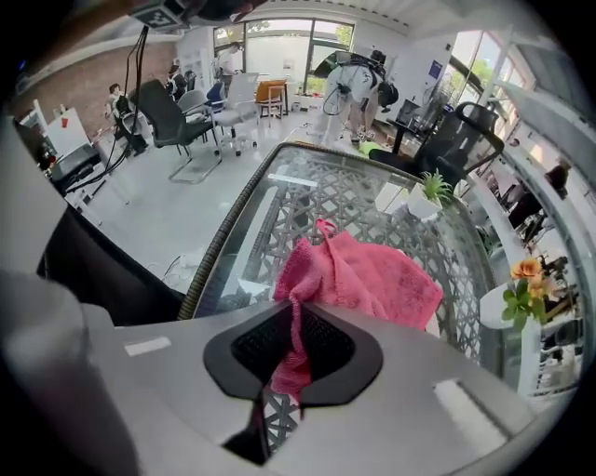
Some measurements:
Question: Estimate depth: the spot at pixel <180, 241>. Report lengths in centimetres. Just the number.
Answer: 81.8

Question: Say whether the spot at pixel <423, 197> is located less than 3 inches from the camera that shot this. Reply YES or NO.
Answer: NO

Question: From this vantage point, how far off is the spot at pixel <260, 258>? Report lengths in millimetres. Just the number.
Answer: 169

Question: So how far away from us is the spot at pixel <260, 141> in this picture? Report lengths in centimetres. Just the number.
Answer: 167.1

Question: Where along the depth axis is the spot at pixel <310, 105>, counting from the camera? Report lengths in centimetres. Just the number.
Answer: 267.1

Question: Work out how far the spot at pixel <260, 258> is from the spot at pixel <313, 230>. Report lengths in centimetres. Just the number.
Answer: 8.4

